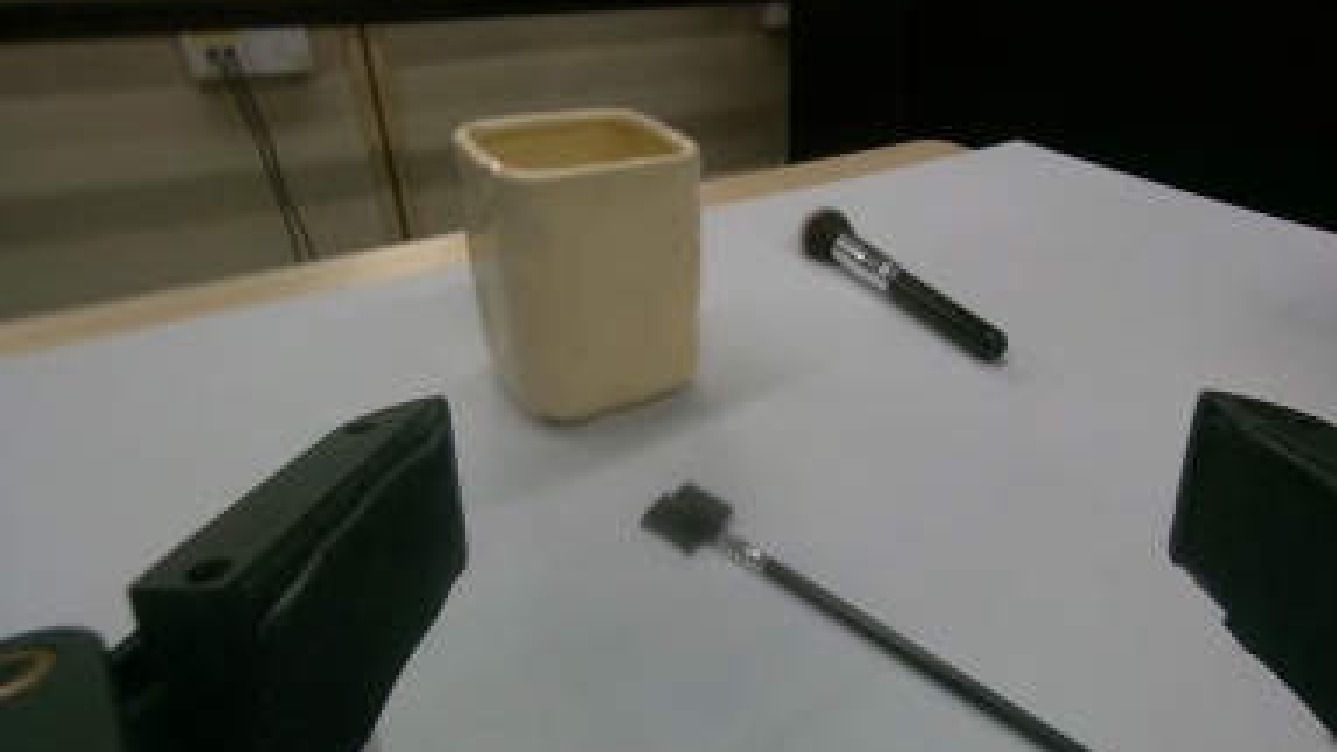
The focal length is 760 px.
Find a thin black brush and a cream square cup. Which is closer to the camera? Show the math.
Thin black brush: at (873, 631), depth ~ 23.4 cm
Cream square cup: at (582, 267), depth ~ 27.9 cm
Comparison: 23.4 < 27.9
Closer to the camera: thin black brush
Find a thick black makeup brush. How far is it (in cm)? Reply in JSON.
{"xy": [908, 288], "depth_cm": 41.3}
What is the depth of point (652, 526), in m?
0.269
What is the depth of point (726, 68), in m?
1.814
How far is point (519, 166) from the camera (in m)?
0.325
